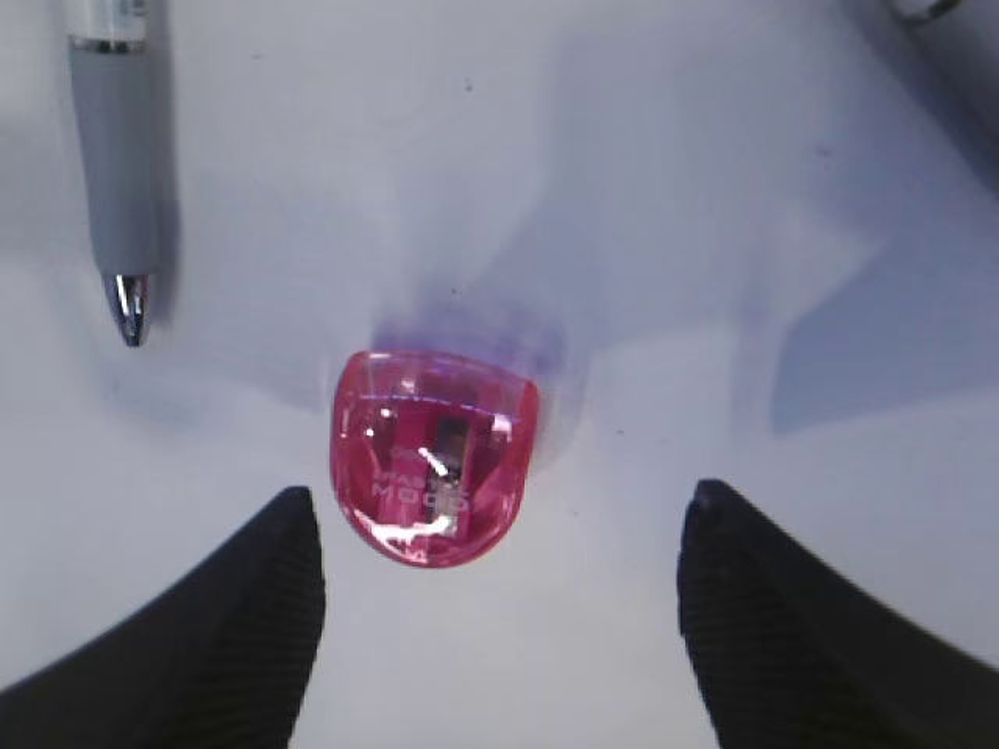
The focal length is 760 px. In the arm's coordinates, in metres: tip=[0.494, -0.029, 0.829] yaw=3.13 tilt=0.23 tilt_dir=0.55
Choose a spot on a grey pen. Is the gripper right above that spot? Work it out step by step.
Grey pen: pixel (110, 61)
Where the gripper would land: (513, 431)
Gap right in the picture ≈ -0.069 m
Gap up in the picture ≈ 0.058 m
Picture right, in the arm's axes = (cos(yaw), sin(yaw)) = (cos(3.13), sin(3.13)) = (-1.000, 0.012)
Picture up, in the arm's axes = (-sin(yaw), cos(yaw)) = (-0.012, -1.000)
Move = gap right × picture right + gap up × picture up = -0.069 × (-1.000, 0.012) + 0.058 × (-0.012, -1.000) = (0.068, -0.059) m
Target = tip + move = (0.494, -0.029) + (0.068, -0.059) = (0.562, -0.088) m
Length of the move = √(0.068² + (-0.059)²) = 0.090 m
Lined up (within 0.02 m)? 0.090 ≥ 0.02, so no
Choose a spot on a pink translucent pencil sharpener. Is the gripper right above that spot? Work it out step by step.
Pink translucent pencil sharpener: pixel (431, 440)
Where the gripper would land: (513, 431)
Gap right in the picture ≈ -0.014 m
Gap up in the picture ≈ -0.002 m
Picture right, in the arm's axes = (cos(yaw), sin(yaw)) = (cos(3.13), sin(3.13)) = (-1.000, 0.012)
Picture up, in the arm's axes = (-sin(yaw), cos(yaw)) = (-0.012, -1.000)
Move = gap right × picture right + gap up × picture up = -0.014 × (-1.000, 0.012) + (-0.002) × (-0.012, -1.000) = (0.014, 0.002) m
Target = tip + move = (0.494, -0.029) + (0.014, 0.002) = (0.508, -0.027) m
Length of the move = √(0.014² + 0.002²) = 0.014 m
Lined up (within 0.02 m)? 0.014 < 0.02, so yes
